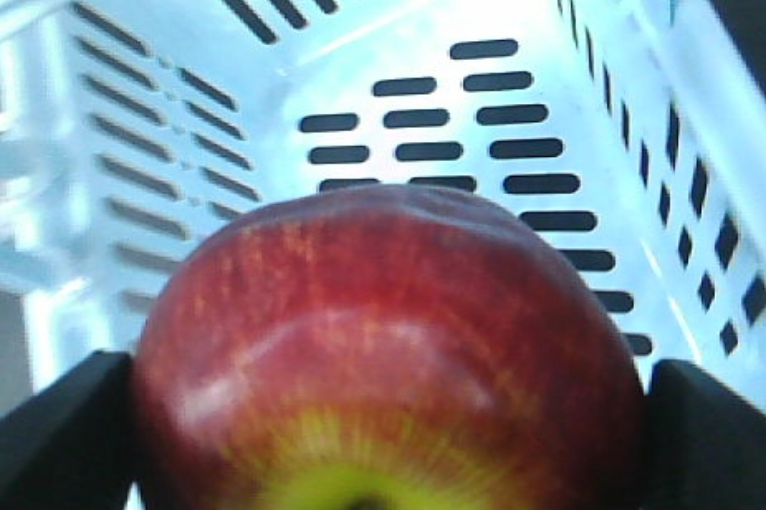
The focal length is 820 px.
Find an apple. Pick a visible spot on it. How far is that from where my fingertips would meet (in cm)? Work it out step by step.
Where the fingertips would meet: pixel (397, 426), depth ~ 12.0 cm
Apple: pixel (387, 398), depth ~ 9.7 cm
Ahead = object depth - fingertip depth = 9.7 - 12.0 = -2.3 cm
Right of the fingertips ~ -0.1 cm
Down from the fingertips ~ -0.9 cm
Total distance = sqrt(ahead**2 + right**2 + down**2) = sqrt((-2.3)**2 + (-0.1)**2 + (-0.9)**2) = 2.5 cm
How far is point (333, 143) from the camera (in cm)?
38.7
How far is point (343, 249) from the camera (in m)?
0.107
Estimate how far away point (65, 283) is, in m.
0.238
